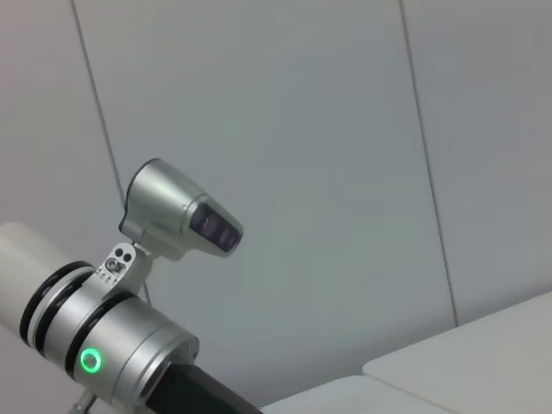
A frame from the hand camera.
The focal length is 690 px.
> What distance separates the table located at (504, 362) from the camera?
75.2 centimeters
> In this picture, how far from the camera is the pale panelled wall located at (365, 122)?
86.6 centimeters
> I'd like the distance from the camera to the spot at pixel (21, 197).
73.8 centimeters
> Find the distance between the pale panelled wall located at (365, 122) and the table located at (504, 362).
32.8 centimeters
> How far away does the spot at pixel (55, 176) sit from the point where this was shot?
74.8 centimeters
